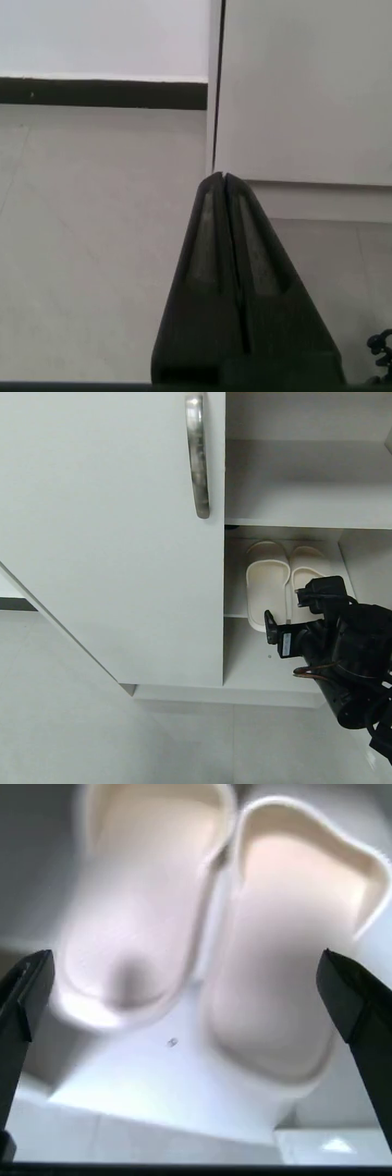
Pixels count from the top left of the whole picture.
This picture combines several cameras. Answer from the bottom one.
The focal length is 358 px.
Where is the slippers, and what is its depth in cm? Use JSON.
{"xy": [143, 904], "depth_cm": 19.1}
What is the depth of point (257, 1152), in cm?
34.3
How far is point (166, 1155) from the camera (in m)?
0.49
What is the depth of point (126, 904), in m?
0.19
